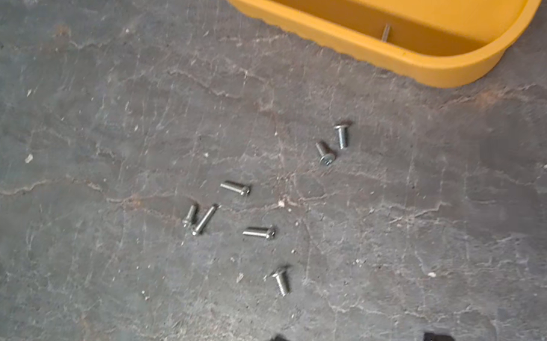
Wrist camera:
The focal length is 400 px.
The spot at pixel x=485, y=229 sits 23.0 centimetres from the camera.
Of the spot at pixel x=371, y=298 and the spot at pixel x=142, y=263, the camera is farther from the spot at pixel x=142, y=263.
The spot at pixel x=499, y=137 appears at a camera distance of 23.5 centimetres.
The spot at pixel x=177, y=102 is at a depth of 34.4 centimetres.
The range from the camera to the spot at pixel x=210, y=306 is 30.0 centimetres.
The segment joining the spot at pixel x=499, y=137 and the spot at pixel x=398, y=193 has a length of 7.3 centimetres.
